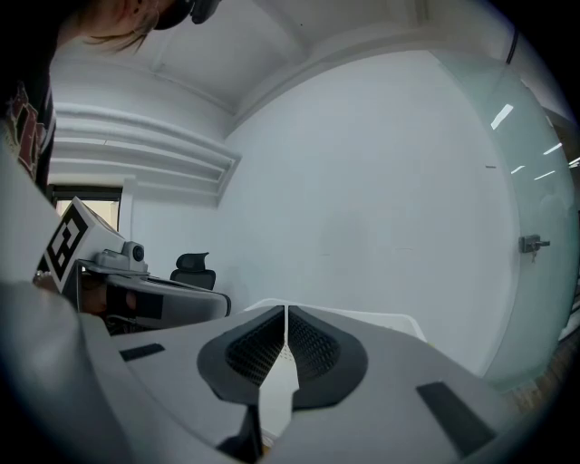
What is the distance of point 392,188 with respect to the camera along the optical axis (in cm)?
59.0

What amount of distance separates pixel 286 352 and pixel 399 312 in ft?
2.117

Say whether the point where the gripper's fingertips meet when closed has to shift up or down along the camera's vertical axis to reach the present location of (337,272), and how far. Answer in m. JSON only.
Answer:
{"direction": "down", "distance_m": 0.159}

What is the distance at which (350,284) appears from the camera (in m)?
0.725

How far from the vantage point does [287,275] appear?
3.177 ft

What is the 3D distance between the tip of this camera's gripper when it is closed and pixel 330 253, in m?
0.736

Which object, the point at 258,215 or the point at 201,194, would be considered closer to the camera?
the point at 258,215

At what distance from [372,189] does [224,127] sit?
6.585 feet

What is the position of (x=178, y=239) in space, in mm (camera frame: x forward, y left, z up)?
(1211, 1146, -35)

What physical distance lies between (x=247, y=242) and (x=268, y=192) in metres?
0.477

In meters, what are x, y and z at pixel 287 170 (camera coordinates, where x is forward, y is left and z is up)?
(0.951, 0.002, 0.482)

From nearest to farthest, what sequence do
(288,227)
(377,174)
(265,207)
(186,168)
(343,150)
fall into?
(377,174)
(343,150)
(288,227)
(265,207)
(186,168)

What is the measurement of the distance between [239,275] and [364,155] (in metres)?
1.401

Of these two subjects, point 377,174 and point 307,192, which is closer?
point 377,174

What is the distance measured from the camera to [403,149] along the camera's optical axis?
533 mm

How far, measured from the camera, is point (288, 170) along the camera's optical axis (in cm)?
94.6

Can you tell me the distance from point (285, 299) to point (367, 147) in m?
1.146

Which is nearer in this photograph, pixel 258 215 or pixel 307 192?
pixel 307 192

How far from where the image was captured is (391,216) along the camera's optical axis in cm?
60.1

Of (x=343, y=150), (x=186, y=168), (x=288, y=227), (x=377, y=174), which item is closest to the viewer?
(x=377, y=174)

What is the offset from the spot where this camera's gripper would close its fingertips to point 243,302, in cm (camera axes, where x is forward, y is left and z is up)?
(117.2, 44.4, -61.4)

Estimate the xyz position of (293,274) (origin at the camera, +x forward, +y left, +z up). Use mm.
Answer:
(941, -36, -265)

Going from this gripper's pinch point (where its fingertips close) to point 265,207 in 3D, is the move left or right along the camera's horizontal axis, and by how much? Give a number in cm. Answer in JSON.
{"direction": "left", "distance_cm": 16.9}

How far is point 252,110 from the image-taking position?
1.371 m

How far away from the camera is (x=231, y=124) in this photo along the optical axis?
5.148 ft

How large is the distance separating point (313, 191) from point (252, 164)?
0.699m

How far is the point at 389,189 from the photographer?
60.1 cm
